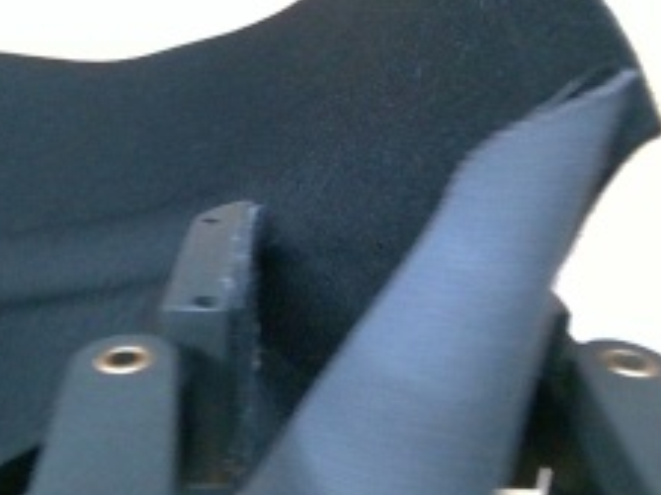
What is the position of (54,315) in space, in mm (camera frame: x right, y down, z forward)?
(-62, 15, 140)

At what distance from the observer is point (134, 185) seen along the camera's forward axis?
0.540ft

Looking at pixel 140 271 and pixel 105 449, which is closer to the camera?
pixel 105 449

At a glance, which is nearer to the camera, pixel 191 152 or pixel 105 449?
pixel 105 449

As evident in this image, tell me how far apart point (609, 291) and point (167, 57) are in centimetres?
13.4

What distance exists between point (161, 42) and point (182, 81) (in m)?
0.028

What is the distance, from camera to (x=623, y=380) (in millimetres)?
70

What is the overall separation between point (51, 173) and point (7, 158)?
17 mm

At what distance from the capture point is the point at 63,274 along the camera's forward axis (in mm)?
146

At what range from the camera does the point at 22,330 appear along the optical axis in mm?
139

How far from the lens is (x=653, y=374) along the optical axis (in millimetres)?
72

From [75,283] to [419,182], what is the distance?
84 millimetres

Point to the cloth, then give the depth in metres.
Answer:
[28, 211], 0.165 metres

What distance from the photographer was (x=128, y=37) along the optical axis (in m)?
0.204

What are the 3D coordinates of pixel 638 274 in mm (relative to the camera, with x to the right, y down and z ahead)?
(57, 5, 124)

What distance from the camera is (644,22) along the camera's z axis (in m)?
0.157

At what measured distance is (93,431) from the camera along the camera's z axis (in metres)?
0.060
